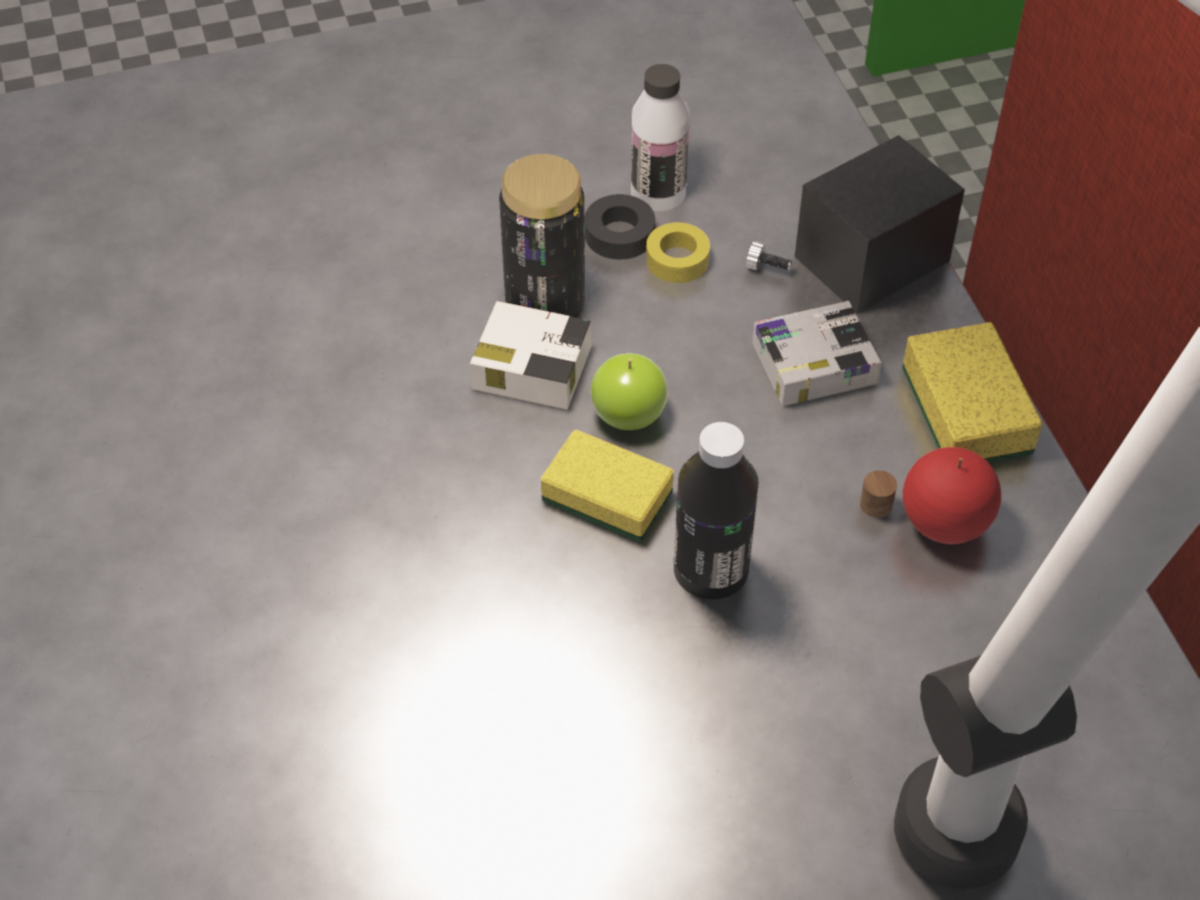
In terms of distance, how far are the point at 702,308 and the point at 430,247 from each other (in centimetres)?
24.4

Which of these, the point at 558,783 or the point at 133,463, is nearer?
the point at 558,783

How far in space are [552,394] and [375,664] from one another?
273 mm

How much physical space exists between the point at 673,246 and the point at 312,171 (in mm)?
336

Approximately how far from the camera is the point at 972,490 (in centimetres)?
134.6

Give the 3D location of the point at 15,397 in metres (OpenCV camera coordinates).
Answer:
(-0.472, -0.042, 1.484)

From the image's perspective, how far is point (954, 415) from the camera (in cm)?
142.4

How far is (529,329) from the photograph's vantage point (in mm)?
1486

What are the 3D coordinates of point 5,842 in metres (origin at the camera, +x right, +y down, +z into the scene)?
(-0.401, 0.265, 1.238)

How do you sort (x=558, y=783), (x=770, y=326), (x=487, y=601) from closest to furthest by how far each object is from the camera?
(x=558, y=783), (x=487, y=601), (x=770, y=326)

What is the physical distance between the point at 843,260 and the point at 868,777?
0.458 meters

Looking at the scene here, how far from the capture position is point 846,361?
1471 millimetres

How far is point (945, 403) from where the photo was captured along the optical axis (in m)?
1.431

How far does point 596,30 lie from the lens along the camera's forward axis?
177.5 centimetres

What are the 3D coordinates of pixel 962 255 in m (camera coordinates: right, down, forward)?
(0.575, -0.308, 2.911)

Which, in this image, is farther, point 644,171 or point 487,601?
point 644,171

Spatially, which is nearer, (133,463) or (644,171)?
(133,463)

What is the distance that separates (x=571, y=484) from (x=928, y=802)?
364mm

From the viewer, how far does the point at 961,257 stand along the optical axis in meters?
2.908

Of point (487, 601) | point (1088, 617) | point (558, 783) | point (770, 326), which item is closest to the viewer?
point (1088, 617)

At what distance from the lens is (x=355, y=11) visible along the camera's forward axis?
329.3 cm

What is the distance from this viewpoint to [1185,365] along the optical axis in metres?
0.765

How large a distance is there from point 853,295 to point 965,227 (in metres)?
1.485
